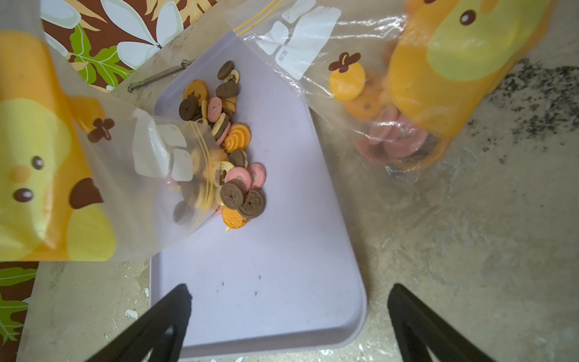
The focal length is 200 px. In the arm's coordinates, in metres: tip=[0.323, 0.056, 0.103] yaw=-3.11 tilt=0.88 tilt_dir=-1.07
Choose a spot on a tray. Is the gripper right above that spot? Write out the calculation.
Tray: at (266, 297)
Spot straight below the gripper: (340, 275)
Gap right in the picture ≈ -0.075 m
Gap up in the picture ≈ -0.024 m
Picture right, in the arm's axes = (cos(yaw), sin(yaw)) = (cos(-3.11), sin(-3.11)) = (-1.000, -0.032)
Picture up, in the arm's axes = (-sin(yaw), cos(yaw)) = (0.032, -1.000)
Move = gap right * picture right + gap up * picture up = -0.075 * (-1.000, -0.032) + (-0.024) * (0.032, -1.000) = (0.074, 0.026) m
Target = tip + move = (0.323, 0.056) + (0.074, 0.026) = (0.397, 0.082) m
Length of the move = sqrt(0.074^2 + 0.026^2) = 0.078 m
Lined up (within 0.02 m)? 0.078 >= 0.02, so no
